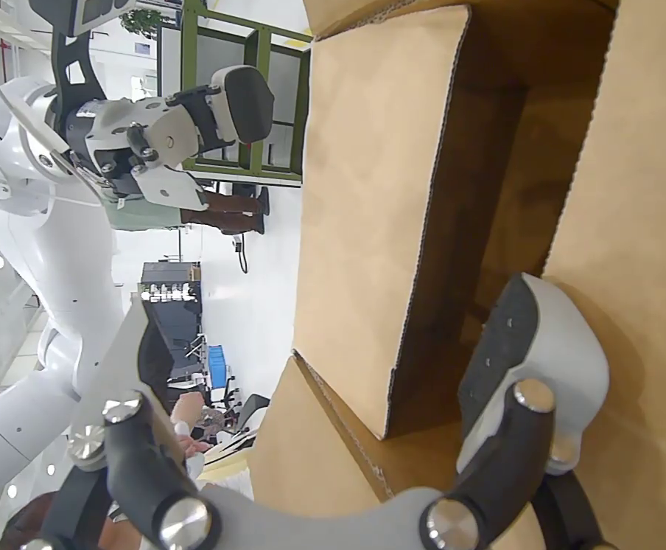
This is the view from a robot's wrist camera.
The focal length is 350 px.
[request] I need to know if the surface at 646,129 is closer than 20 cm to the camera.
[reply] yep
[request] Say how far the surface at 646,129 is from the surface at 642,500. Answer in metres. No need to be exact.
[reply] The distance from the surface at 646,129 to the surface at 642,500 is 0.09 m.
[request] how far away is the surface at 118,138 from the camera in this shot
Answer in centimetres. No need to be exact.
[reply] In this image, the depth of the surface at 118,138 is roughly 23 cm.
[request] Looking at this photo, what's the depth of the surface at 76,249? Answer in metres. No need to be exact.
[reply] Seen from the camera, the surface at 76,249 lies at a depth of 0.35 m.
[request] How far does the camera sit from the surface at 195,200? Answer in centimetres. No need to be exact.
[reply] Along the camera's viewing axis, the surface at 195,200 is 21 cm out.
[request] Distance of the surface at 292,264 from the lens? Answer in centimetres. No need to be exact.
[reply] From the viewpoint of this photo, the surface at 292,264 is 269 cm away.
